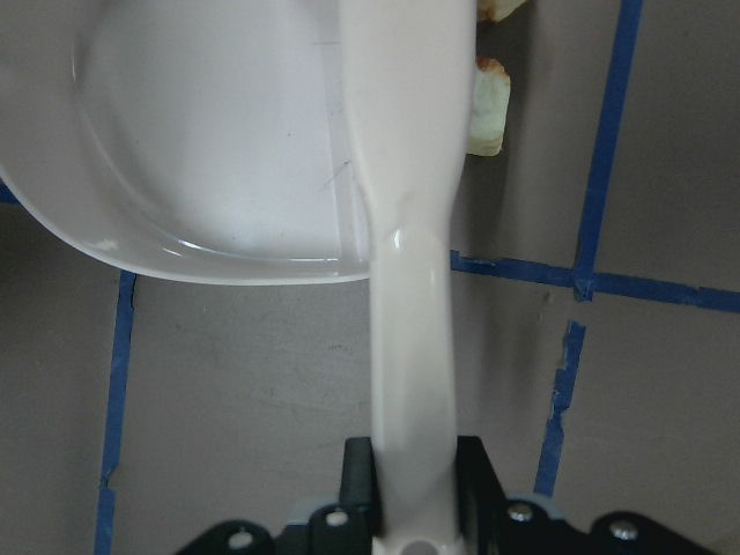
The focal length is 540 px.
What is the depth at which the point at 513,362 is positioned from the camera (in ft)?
0.957

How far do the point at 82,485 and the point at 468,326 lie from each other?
25.2 centimetres

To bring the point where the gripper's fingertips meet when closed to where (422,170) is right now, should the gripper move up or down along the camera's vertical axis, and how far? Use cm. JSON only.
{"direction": "up", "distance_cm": 8.9}

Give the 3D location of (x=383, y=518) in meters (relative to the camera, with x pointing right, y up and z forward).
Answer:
(0.003, -0.065, 0.144)

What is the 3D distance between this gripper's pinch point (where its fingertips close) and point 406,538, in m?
0.021

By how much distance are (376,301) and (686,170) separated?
0.683 ft

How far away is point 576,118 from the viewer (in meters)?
0.278

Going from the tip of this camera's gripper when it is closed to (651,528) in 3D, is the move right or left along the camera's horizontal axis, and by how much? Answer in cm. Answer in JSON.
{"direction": "right", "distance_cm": 4.3}

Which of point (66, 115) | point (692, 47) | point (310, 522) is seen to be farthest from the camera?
point (66, 115)

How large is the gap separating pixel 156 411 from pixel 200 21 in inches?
8.76

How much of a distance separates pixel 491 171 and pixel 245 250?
0.141 m

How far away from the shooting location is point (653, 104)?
273 millimetres

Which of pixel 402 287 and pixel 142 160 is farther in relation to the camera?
pixel 142 160

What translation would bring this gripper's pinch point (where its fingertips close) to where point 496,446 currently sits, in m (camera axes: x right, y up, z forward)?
(0.057, -0.036, 0.136)

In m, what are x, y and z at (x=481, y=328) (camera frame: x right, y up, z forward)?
(0.059, -0.028, 0.292)

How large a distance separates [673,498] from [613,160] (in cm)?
18.4

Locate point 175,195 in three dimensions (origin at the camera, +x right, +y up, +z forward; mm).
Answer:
(-111, 46, 303)

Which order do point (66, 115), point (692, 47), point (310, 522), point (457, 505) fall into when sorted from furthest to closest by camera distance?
point (66, 115) → point (692, 47) → point (457, 505) → point (310, 522)

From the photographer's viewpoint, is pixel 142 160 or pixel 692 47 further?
pixel 142 160

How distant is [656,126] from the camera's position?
27.4 cm

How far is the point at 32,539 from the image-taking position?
1.094 ft

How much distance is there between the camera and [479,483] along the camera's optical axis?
13.0 centimetres

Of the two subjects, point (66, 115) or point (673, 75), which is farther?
point (66, 115)

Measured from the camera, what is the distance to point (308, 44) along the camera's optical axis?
288 millimetres

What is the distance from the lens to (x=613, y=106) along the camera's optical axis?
275mm

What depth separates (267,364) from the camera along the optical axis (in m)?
0.308

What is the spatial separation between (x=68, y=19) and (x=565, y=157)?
0.282m
